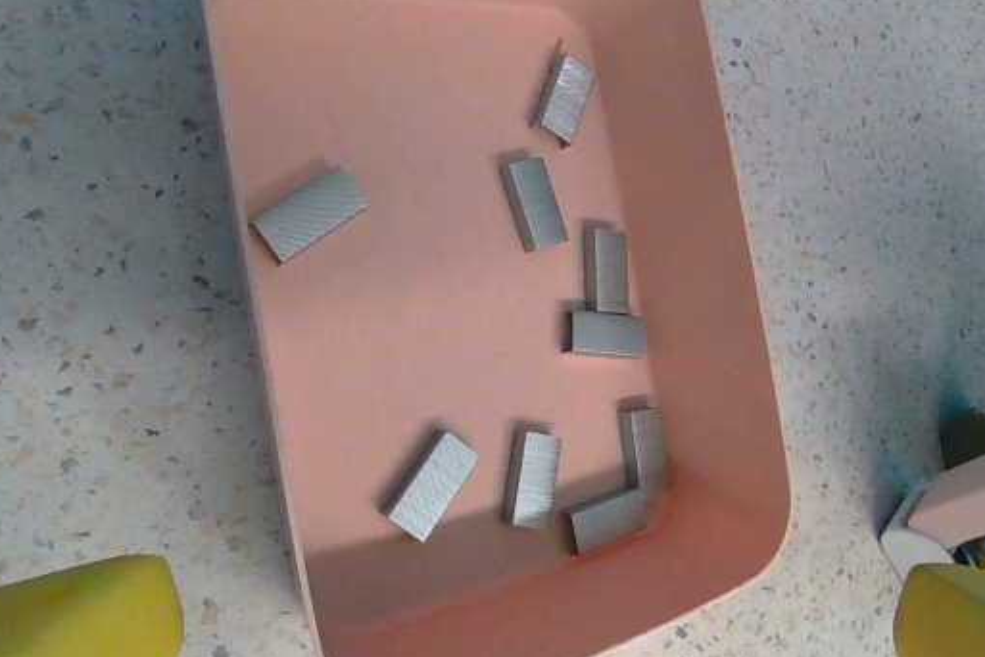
**Camera view: the pink tray located at (390,6) left or right of the gripper? Tell me briefly.**
Should be left.

**Along the gripper's pointing direction, how far is the fingertip plane from the pink tray located at (390,6)? Tell me briefly.**
About 15.3 centimetres.

**State the up/down offset of the pink tray located at (390,6) from the gripper's pointing line in the gripper's own frame. Tell me briefly.**
Just 5.8 centimetres up.

